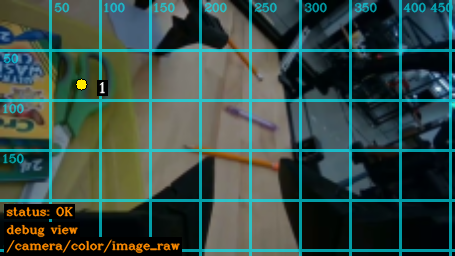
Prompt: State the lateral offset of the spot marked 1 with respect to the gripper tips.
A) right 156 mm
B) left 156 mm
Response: B

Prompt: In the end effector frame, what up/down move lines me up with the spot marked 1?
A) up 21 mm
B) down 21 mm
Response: A

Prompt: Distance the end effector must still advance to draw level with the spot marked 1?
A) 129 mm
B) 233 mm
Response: A

